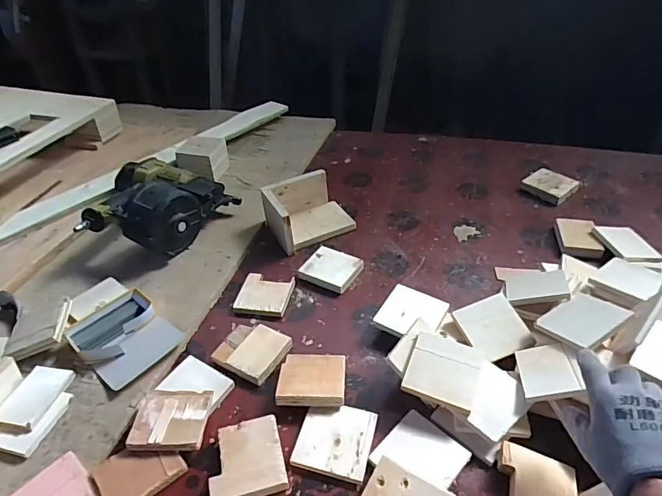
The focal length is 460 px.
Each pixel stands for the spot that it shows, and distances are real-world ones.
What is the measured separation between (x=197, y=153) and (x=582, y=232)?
0.83 metres

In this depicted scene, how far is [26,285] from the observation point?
2.642ft

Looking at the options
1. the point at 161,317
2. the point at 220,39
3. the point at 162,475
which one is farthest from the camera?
the point at 220,39

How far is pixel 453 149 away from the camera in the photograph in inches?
45.95

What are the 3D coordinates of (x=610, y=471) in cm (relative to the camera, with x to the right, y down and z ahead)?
(24.2, 19.4, 39.8)

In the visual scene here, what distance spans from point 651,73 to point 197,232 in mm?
1675

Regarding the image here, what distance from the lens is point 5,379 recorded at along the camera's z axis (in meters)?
0.62

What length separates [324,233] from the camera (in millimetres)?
903

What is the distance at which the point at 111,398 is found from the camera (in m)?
0.64

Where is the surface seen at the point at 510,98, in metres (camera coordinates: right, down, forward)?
(0.766, -0.639, 1.956)

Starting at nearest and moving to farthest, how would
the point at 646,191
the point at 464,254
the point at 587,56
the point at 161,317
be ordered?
the point at 161,317 → the point at 464,254 → the point at 646,191 → the point at 587,56

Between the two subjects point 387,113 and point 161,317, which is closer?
point 161,317

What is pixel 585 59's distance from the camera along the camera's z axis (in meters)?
1.71

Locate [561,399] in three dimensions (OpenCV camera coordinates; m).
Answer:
(0.284, 0.187, 0.564)

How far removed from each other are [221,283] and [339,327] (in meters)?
0.24

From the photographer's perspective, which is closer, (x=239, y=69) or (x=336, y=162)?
(x=336, y=162)

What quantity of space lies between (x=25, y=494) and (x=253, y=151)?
86.8 cm

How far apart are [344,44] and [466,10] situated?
515 mm

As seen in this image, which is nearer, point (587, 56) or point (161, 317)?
point (161, 317)

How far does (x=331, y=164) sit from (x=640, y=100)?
4.262 feet

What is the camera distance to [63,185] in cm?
103.7

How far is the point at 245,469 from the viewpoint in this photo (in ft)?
1.77

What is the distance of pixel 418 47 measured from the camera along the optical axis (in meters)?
2.00
